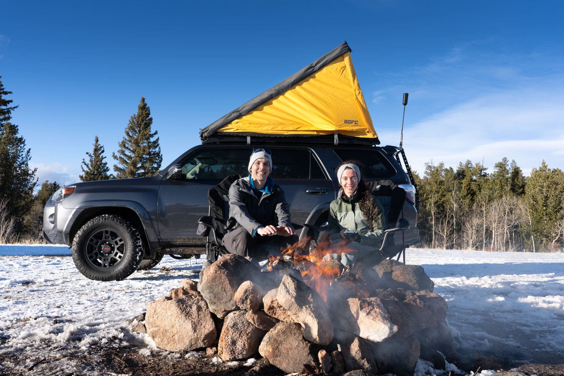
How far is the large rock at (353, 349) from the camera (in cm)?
224.8
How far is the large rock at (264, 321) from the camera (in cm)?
243.8
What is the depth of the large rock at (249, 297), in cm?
245.1
